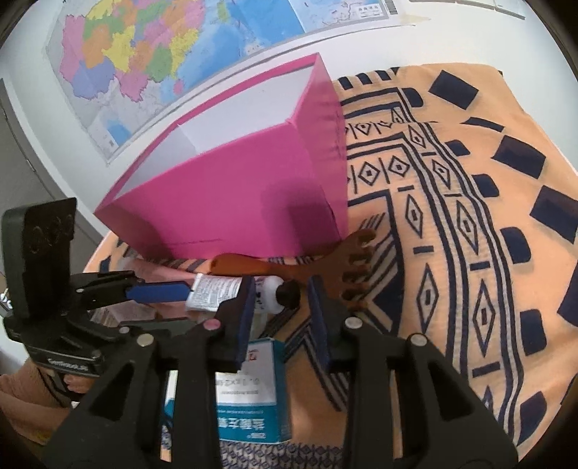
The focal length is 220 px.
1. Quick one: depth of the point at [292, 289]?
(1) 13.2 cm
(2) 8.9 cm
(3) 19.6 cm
1
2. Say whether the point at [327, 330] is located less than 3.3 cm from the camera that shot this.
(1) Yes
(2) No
2
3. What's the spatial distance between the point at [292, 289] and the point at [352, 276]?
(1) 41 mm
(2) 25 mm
1
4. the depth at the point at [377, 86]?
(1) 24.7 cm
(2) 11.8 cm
1
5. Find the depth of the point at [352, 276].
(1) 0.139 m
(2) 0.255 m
1
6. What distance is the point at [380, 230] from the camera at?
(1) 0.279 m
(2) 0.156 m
2
